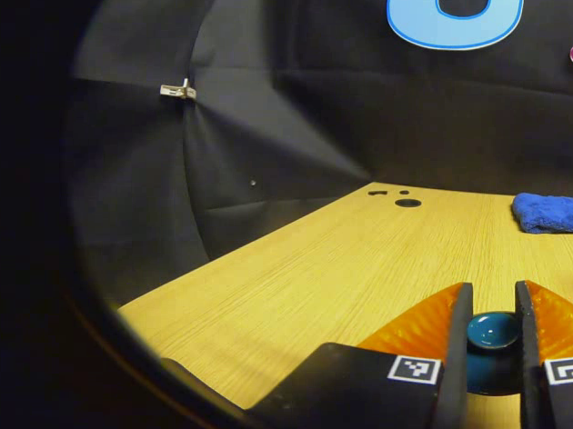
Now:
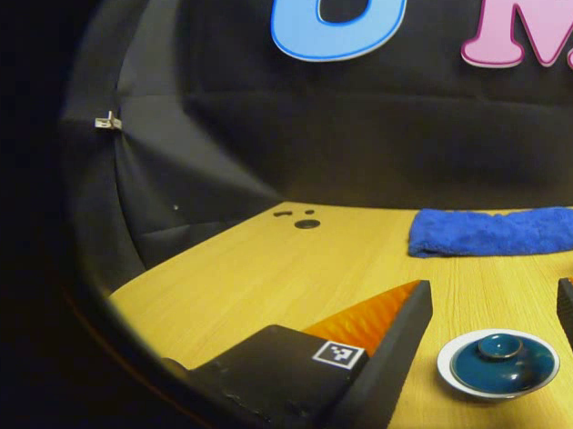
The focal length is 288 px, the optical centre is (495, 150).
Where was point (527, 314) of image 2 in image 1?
out of view
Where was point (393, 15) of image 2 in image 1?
[511, 15]
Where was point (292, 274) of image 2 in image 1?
[418, 246]
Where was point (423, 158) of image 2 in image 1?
[526, 147]
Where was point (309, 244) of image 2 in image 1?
[421, 221]
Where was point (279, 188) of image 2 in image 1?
[370, 169]
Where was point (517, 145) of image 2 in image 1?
out of view
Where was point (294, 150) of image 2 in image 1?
[397, 131]
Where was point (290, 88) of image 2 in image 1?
[401, 72]
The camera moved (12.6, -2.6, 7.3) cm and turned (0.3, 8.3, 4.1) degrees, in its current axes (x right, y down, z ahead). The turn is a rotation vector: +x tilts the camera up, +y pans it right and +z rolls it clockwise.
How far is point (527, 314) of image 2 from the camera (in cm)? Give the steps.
Same point in image 1: out of view, so can't triangulate
Depth by eye ≈ 27.3 cm
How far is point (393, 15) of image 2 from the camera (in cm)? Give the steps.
Same point in image 1: (511, 15)
Lens distortion: too large to triangulate
Depth by eye ≈ 48.1 cm
